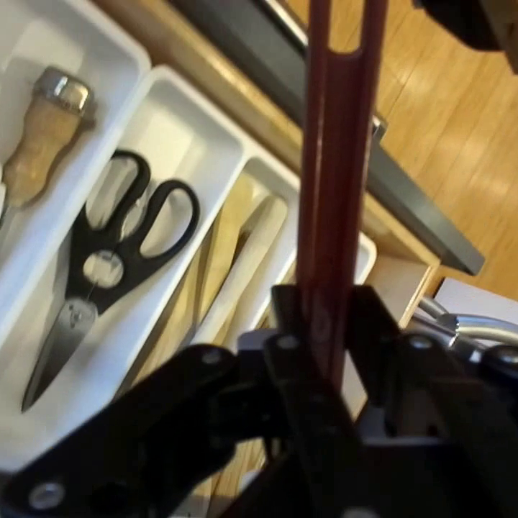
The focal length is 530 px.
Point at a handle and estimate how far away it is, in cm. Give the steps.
Pixel: (50, 123)
Edge pixels: (9, 205), (58, 106)
Apparent size = √((58 − 9)² + (205 − 106)²) = 110 px
Real size ≈ 6.7 cm
Distance from the camera = focal length × real size / apparent size = 530 × 6.7 / 110 = 32.3 cm
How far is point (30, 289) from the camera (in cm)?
32.3
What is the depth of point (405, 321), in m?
0.484
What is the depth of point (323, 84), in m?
0.129
